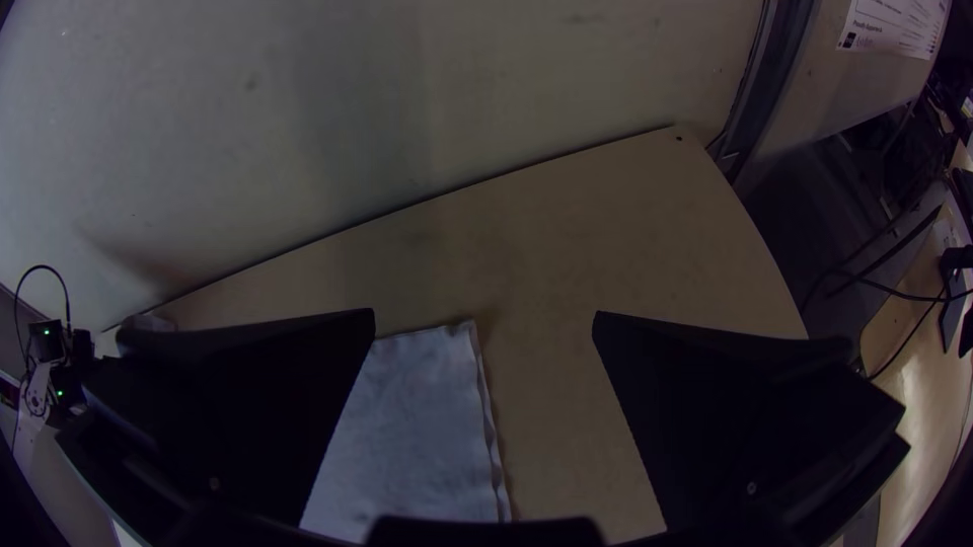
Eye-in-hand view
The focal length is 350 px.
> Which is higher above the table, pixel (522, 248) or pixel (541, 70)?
Pixel (541, 70).
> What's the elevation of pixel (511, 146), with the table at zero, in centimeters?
2.1 cm.
